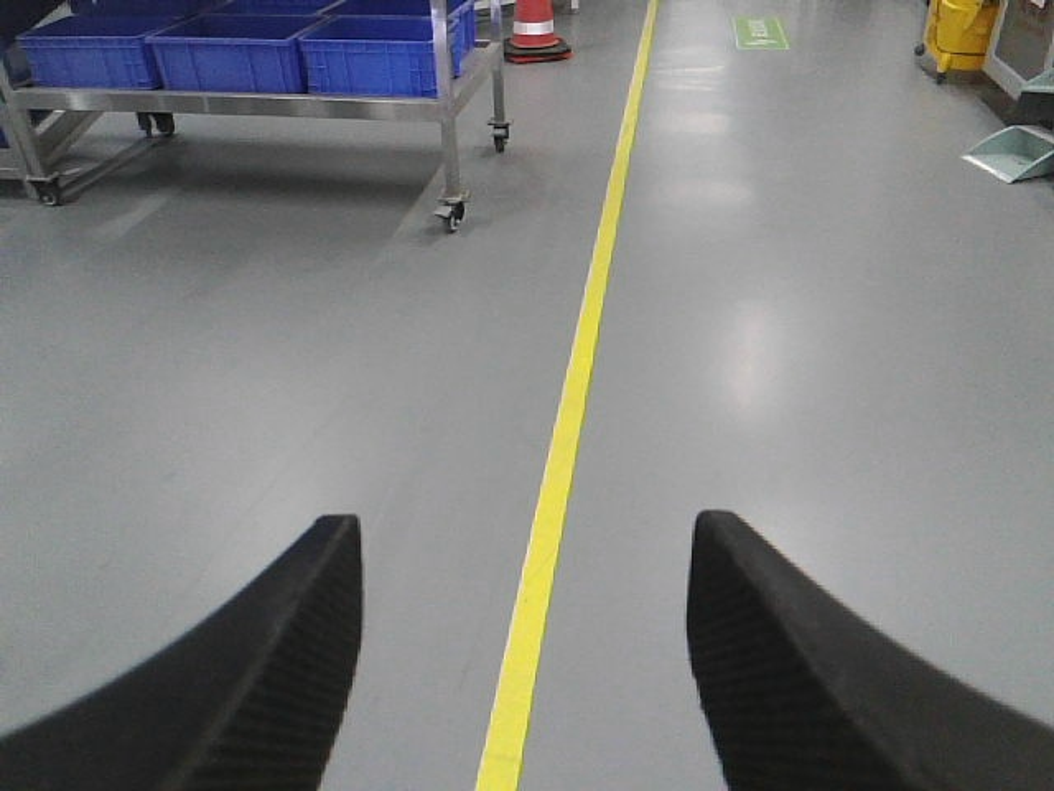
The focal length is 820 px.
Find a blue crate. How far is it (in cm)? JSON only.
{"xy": [239, 53], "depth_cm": 244.2}
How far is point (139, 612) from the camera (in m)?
1.376
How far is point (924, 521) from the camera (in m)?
1.496
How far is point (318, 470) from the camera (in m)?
1.652
